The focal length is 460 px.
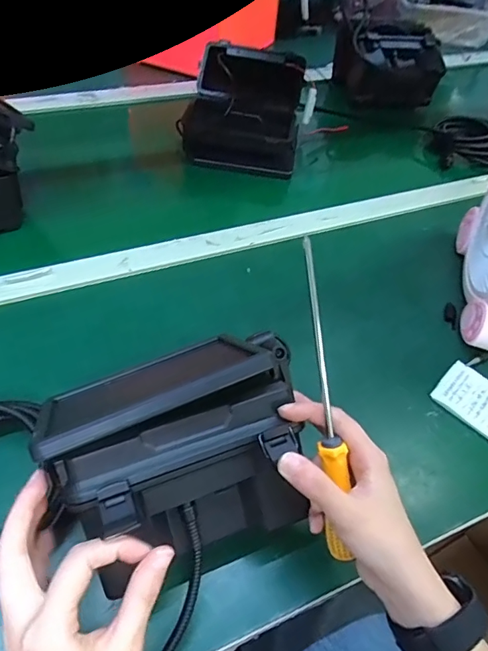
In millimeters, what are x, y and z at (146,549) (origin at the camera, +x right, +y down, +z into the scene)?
(-59, 135, 279)

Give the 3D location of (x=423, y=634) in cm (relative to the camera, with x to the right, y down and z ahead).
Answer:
(11.7, 20.1, 30.1)

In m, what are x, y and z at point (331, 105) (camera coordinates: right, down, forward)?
(0.190, -0.478, 1.004)

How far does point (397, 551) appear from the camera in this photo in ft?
1.00

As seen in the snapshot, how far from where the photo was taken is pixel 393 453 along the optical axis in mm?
572

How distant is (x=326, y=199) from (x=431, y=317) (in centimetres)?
59.0

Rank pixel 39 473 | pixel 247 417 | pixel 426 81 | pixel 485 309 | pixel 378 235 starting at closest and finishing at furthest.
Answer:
pixel 39 473 < pixel 247 417 < pixel 485 309 < pixel 378 235 < pixel 426 81

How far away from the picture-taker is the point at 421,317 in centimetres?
57.0

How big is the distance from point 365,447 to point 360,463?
12 mm

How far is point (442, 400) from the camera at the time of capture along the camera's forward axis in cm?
49.5

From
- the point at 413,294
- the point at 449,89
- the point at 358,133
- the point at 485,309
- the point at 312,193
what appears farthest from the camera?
the point at 449,89

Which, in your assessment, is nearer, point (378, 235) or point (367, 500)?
point (367, 500)

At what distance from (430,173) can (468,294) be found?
0.40 metres

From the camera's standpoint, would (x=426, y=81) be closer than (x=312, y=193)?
Yes

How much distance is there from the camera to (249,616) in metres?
0.36

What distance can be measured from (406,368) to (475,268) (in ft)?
0.52

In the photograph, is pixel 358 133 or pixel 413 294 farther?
pixel 358 133

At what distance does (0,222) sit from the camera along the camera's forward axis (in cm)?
58.0

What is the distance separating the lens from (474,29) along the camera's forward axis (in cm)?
119.0

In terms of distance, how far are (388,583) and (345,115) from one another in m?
0.91

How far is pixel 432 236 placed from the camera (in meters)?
0.67

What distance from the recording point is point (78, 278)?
552 millimetres

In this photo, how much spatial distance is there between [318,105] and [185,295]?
0.70 metres
